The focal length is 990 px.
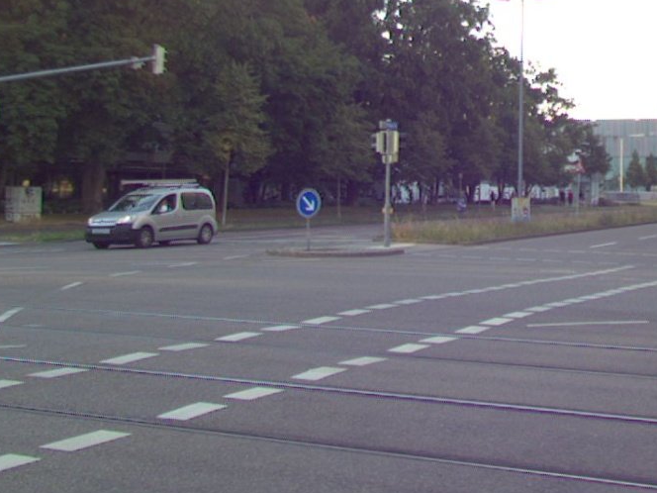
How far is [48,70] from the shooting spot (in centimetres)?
4036

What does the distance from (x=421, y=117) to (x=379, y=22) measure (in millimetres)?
8403

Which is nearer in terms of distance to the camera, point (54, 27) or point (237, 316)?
point (237, 316)

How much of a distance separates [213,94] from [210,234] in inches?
735

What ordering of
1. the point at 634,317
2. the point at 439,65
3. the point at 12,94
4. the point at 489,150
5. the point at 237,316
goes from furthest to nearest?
the point at 489,150 → the point at 439,65 → the point at 12,94 → the point at 237,316 → the point at 634,317

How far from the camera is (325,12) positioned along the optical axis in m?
70.4

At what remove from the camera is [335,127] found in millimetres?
60985

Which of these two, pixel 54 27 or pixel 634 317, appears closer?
pixel 634 317

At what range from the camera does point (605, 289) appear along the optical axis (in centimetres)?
1674

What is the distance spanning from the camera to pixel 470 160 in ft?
232

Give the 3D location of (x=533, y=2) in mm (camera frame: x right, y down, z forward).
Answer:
(7663, -8853, 35695)

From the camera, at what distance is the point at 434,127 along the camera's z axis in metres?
69.7

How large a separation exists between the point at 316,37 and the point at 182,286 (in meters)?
42.1

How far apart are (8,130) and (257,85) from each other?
11730 mm

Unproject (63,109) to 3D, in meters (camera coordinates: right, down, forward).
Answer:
(-10.30, -5.41, 41.33)

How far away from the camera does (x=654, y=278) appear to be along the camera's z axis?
19.9 m

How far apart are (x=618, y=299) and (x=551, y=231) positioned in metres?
22.0

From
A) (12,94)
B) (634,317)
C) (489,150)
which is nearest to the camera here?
(634,317)

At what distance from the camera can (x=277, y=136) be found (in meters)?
52.9

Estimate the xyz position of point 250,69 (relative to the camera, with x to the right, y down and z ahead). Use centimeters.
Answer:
(-368, -849, 4938)

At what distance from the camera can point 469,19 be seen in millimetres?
70432

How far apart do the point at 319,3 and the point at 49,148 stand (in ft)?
101
